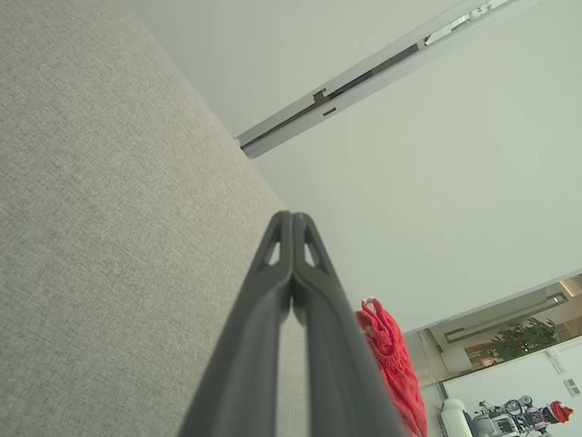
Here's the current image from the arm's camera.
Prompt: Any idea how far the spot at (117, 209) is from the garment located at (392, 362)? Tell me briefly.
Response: Straight line: 42.7 centimeters.

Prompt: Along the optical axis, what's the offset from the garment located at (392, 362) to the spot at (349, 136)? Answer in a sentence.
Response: The spot at (349, 136) is farther by 40.3 centimeters.

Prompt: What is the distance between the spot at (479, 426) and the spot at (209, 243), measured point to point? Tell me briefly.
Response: Looks like 369.7 centimeters.

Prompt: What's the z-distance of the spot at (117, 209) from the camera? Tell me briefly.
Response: About 21.9 centimeters from the camera.

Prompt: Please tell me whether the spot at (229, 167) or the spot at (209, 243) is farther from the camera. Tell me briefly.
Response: Looks like the spot at (229, 167).

